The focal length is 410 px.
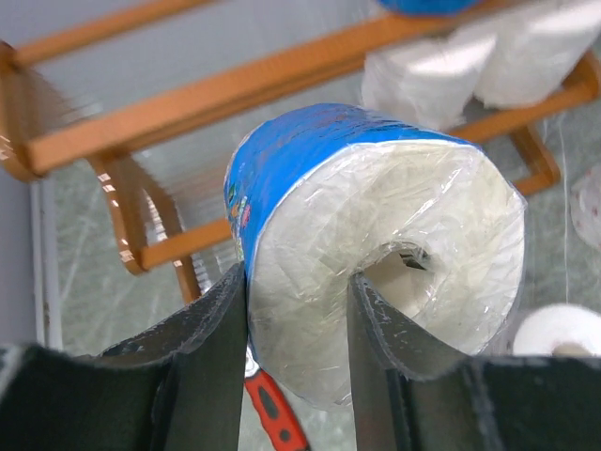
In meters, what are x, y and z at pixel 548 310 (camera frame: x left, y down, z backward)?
(-0.238, 0.081, -0.373)

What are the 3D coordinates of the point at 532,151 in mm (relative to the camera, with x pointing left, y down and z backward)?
(-304, -97, -514)

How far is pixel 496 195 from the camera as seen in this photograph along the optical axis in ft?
0.444

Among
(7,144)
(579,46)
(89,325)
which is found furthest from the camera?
(89,325)

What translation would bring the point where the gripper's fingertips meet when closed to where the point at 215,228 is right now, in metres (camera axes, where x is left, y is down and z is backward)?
(0.081, -0.015, -0.236)

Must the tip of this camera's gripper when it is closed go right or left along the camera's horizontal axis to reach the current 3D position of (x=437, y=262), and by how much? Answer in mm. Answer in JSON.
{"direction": "right", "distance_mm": 48}

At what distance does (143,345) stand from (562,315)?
1.340 feet

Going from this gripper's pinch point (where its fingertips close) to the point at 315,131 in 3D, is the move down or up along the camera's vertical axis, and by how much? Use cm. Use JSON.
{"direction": "up", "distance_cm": 5.3}

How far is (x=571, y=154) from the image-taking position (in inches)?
21.03

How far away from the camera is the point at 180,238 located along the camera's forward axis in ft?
1.267

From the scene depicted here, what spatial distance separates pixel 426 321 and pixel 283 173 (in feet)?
0.256

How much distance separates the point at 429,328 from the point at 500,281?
3.2 centimetres

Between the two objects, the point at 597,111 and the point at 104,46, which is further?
the point at 597,111

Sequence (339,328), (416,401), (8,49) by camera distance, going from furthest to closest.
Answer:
(8,49) > (339,328) > (416,401)

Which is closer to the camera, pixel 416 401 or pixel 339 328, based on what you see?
pixel 416 401

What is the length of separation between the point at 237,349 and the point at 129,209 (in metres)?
0.326

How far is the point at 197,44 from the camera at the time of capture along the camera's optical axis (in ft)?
1.138

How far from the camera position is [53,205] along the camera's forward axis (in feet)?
1.958

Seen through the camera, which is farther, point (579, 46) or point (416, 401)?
point (579, 46)

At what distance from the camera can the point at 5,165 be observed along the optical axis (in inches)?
10.23

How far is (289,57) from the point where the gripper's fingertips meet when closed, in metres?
0.179

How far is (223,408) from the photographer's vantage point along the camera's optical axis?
91 mm

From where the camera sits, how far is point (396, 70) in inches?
12.34

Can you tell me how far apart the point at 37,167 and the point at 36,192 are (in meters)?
0.429

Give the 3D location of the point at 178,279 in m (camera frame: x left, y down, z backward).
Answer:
(0.147, 0.065, -0.498)

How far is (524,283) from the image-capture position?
49.2 cm

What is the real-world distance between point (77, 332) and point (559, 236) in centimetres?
63.7
